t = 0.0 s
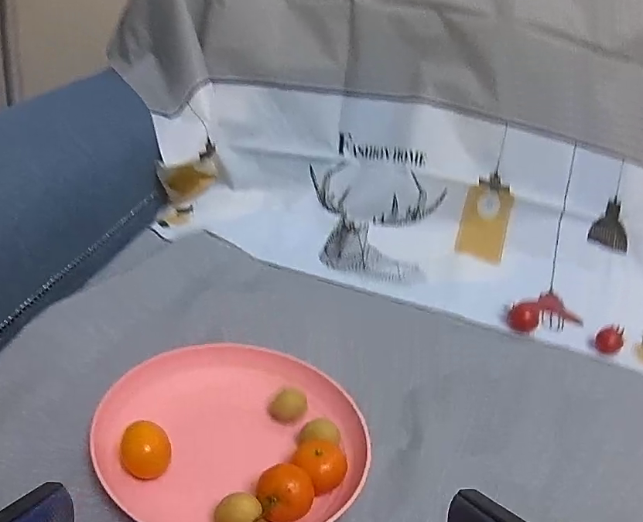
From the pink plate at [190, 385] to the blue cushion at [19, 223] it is 20.8cm.
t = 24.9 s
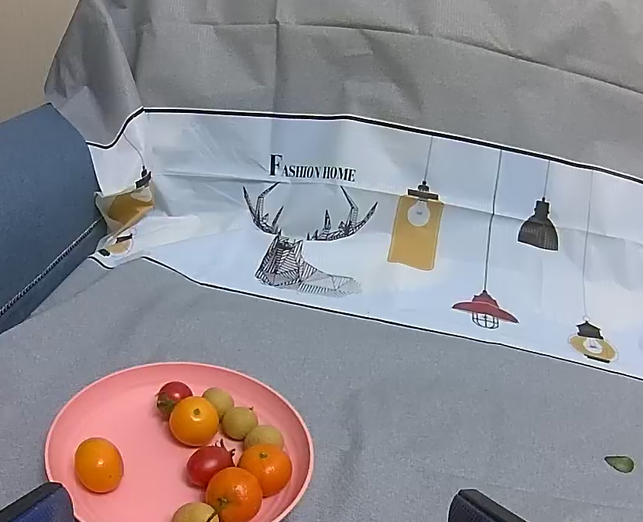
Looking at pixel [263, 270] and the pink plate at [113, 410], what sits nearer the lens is the pink plate at [113, 410].
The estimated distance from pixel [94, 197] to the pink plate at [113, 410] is 35.2cm.
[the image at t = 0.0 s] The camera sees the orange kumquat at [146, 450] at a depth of 35.8cm.
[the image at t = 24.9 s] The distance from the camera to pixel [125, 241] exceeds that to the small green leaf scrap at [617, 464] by 25.8cm.
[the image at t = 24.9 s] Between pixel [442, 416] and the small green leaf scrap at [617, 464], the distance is 17.7cm.
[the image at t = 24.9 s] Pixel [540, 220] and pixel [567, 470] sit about 39.3cm from each other.
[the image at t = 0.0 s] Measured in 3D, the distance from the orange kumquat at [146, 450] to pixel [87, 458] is 5.4cm.
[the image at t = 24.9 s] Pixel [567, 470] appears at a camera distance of 45.1cm.
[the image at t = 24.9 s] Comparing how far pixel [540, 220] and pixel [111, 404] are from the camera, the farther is pixel [540, 220].
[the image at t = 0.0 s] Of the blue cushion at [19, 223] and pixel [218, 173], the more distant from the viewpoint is pixel [218, 173].
